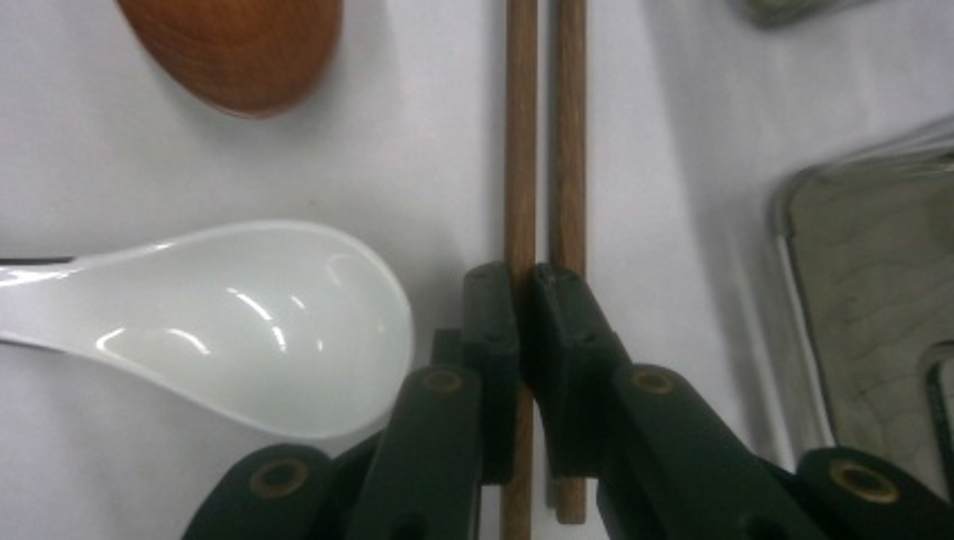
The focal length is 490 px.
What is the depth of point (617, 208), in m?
0.116
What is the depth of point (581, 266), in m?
0.104
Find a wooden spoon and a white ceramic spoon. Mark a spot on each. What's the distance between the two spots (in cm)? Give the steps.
Wooden spoon: at (244, 50), depth ~ 8.5 cm
White ceramic spoon: at (250, 313), depth ~ 9.7 cm
Gap across the image ~ 4.7 cm
Depth gap = 9.7 - 8.5 = 1.2 cm
Straight-line distance = sqrt(gap across the image**2 + depth gap**2) = sqrt(4.7**2 + 1.2**2) = 4.9 cm
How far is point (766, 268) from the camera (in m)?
0.123
